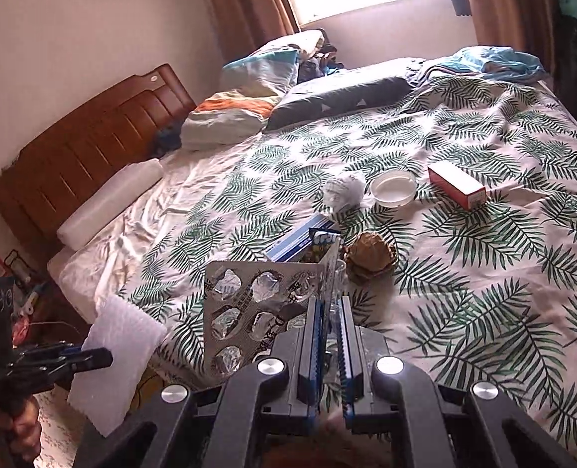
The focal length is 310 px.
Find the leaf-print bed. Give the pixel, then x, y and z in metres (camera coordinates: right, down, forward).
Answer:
(551, 300), at (0.313, 0.082, 0.262)

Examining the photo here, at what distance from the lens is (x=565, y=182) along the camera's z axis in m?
0.377

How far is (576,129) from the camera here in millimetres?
470

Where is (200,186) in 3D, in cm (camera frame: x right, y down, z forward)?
(-31.4, -16.7, 105.7)

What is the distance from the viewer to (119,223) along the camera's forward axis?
3.660ft

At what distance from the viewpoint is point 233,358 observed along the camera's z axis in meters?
0.151

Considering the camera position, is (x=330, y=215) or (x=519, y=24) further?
(x=519, y=24)

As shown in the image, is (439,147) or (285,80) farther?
(285,80)

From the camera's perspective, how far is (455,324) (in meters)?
0.311

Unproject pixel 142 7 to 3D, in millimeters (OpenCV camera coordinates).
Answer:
(-1146, -1661, 1629)

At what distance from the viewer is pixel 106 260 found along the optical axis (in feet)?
2.900

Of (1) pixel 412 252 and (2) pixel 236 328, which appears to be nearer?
(2) pixel 236 328

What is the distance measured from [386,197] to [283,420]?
0.527m

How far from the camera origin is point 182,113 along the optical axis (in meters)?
1.926

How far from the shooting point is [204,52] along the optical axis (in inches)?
85.85

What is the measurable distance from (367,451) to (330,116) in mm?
1074

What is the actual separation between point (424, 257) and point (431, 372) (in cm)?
18.4

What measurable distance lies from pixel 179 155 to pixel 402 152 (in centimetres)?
125.1
